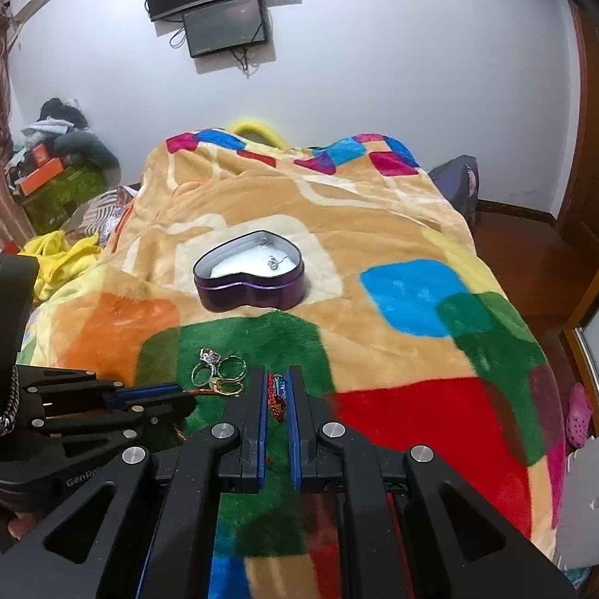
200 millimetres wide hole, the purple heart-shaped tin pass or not Yes
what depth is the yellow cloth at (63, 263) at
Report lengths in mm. Around 512 millimetres
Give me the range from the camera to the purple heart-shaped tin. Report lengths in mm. Around 236 millimetres
